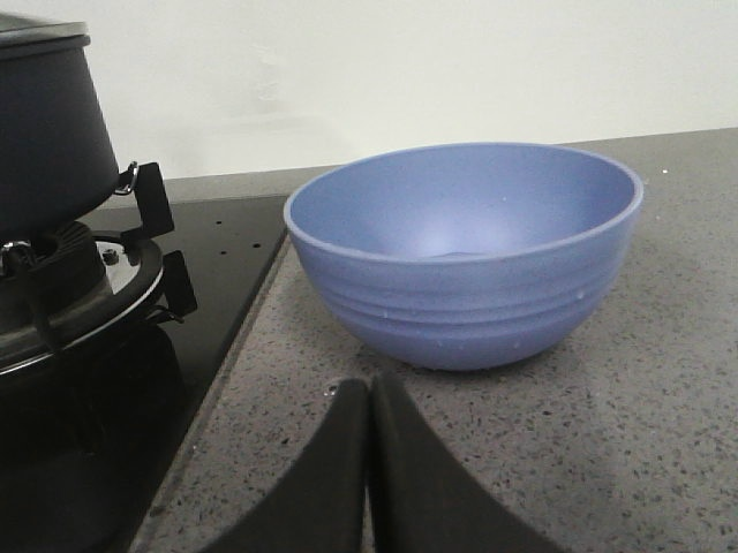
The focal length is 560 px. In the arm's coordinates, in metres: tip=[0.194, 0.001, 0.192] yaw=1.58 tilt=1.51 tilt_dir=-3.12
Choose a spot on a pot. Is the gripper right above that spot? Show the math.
Pot: pixel (45, 126)
Going straight down, the gripper lands: below the picture
Offset right in the picture ≈ -0.147 m
Offset up in the picture ≈ 0.178 m
Picture right, in the arm's axes = (cos(yaw), sin(yaw)) = (cos(1.58), sin(1.58)) = (-0.009, 1.000)
Picture up, in the arm's axes = (-sin(yaw), cos(yaw)) = (-1.000, -0.009)
Move = offset right × picture right + offset up × picture up = -0.147 × (-0.009, 1.000) + 0.178 × (-1.000, -0.009) = (-0.177, -0.149) m
Target = tip + move = (0.194, 0.001) + (-0.177, -0.149) = (0.017, -0.148) m
Distance to move = √((-0.177)² + (-0.149)²) = 0.231 m
Lined up (within 0.02 m)? 0.231 ≥ 0.02, so no
